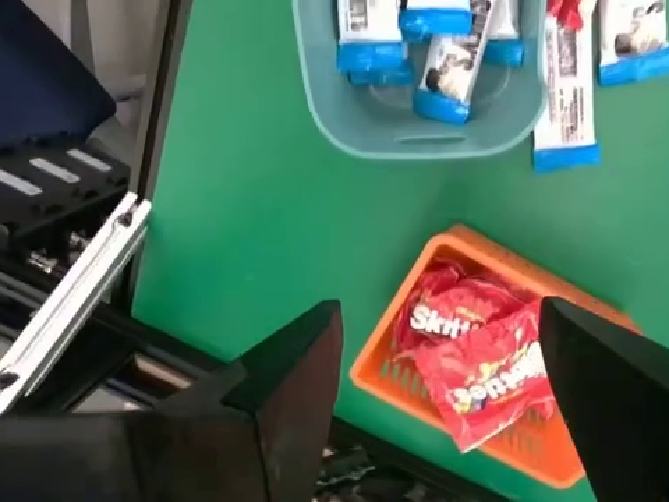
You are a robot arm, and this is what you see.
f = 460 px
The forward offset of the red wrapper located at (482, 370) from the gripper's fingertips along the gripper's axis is 0.12 m.
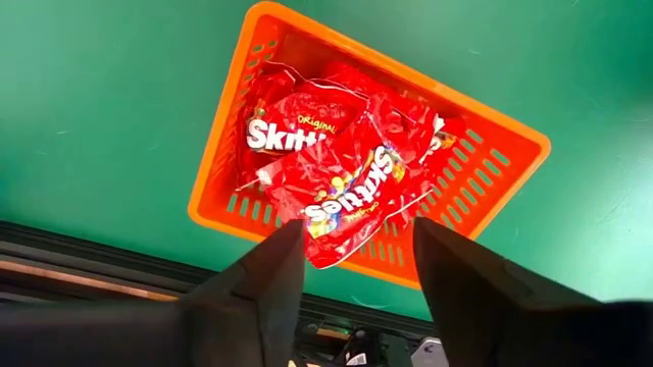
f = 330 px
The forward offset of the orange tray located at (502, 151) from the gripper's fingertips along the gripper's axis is 0.08 m.
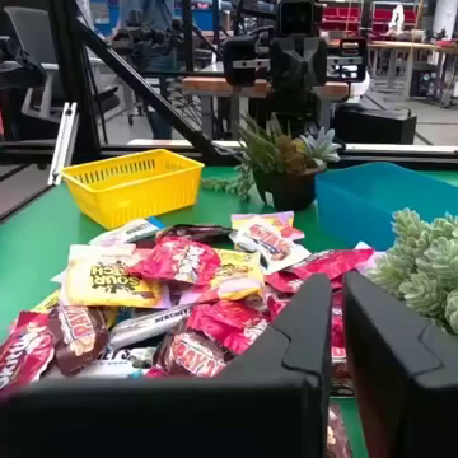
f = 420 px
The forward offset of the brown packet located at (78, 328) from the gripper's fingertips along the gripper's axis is 0.15 m.
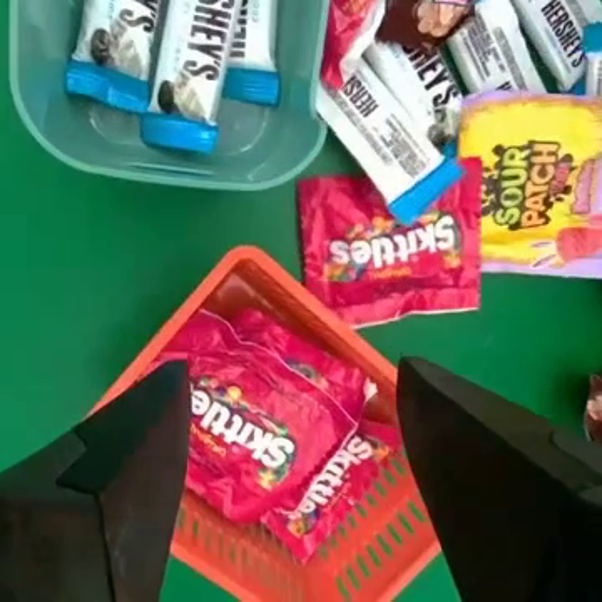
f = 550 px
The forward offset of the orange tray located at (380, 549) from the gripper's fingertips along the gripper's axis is 0.09 m.
